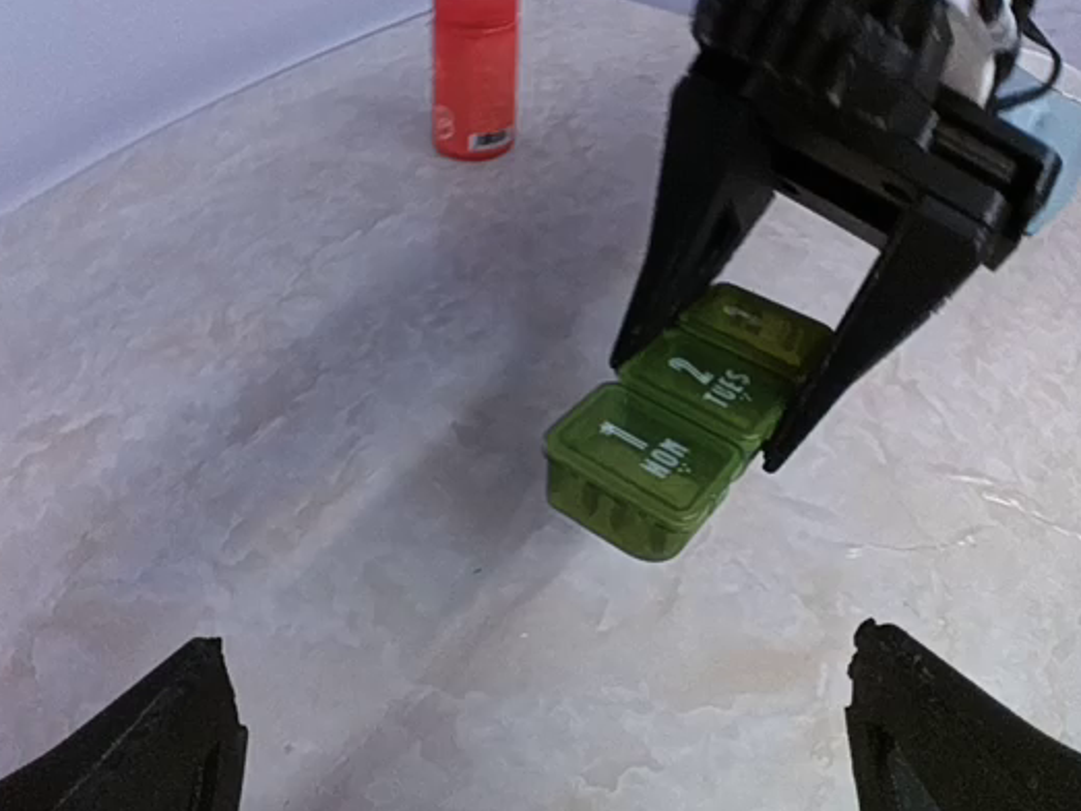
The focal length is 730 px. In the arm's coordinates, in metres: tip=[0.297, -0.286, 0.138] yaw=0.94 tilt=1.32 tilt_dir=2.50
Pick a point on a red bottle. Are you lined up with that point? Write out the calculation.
Red bottle: pixel (474, 116)
Spot straight below the gripper: below the picture
Offset right in the picture ≈ -0.031 m
Offset up in the picture ≈ 0.363 m
Picture right, in the arm's axes = (cos(yaw), sin(yaw)) = (cos(0.94), sin(0.94)) = (0.590, 0.808)
Picture up, in the arm's axes = (-sin(yaw), cos(yaw)) = (-0.808, 0.590)
Move = offset right × picture right + offset up × picture up = -0.031 × (0.590, 0.808) + 0.363 × (-0.808, 0.590) = (-0.312, 0.189) m
Target = tip + move = (0.297, -0.286) + (-0.312, 0.189) = (-0.015, -0.097) m
Length of the move = √((-0.312)² + 0.189²) = 0.365 m
Lined up (within 0.02 m)? 0.365 ≥ 0.02, so no
